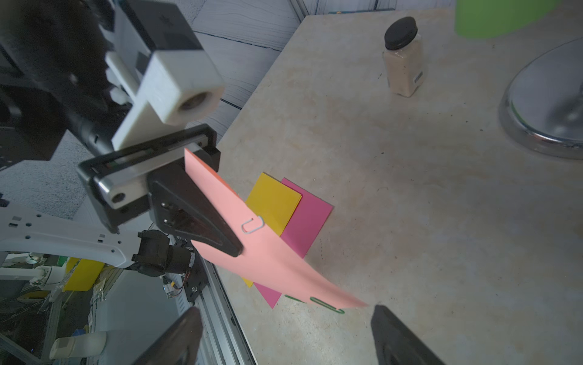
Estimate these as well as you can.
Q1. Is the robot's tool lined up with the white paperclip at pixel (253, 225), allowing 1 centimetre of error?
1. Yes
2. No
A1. 2.

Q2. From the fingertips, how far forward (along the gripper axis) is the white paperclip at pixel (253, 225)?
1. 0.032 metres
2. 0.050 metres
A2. 2.

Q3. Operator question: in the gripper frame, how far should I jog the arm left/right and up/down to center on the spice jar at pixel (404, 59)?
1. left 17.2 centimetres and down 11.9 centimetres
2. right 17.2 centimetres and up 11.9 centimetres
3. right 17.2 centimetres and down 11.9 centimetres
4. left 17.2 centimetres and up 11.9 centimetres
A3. 2.

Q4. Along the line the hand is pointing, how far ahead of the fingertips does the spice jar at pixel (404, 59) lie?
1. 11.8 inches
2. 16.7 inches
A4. 1.

